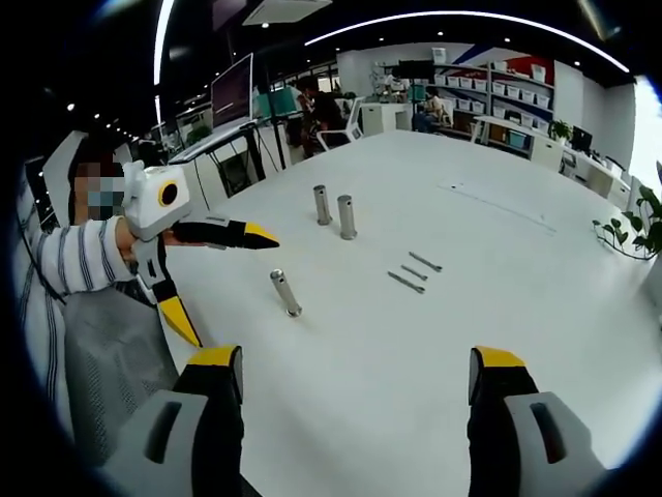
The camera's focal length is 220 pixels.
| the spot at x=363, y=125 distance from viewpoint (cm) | 310.8 |
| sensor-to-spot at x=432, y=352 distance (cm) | 18.4 |
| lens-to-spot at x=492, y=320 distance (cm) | 19.6 |
